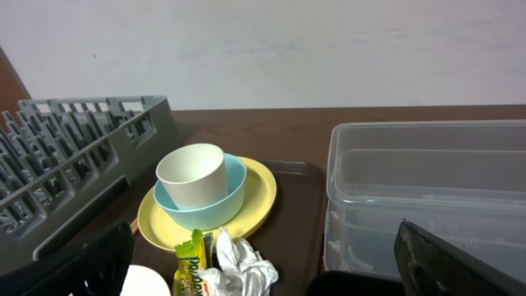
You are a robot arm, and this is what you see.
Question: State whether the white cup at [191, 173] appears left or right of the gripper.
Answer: left

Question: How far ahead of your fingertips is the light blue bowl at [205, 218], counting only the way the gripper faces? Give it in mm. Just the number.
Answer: 170

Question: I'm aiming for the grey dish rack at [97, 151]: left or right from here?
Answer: left

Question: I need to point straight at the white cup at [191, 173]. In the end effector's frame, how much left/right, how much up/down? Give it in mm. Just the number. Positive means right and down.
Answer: [-85, 91]

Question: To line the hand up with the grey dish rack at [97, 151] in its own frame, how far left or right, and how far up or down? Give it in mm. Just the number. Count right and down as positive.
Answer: [-229, 88]

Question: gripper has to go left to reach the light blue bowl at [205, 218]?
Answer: Yes

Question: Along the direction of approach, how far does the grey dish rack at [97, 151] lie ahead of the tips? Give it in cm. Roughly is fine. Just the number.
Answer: 26

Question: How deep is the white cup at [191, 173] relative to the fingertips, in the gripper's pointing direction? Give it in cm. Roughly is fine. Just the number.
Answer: 21

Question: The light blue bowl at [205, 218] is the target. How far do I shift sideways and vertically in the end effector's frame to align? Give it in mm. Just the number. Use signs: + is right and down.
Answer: [-64, 129]

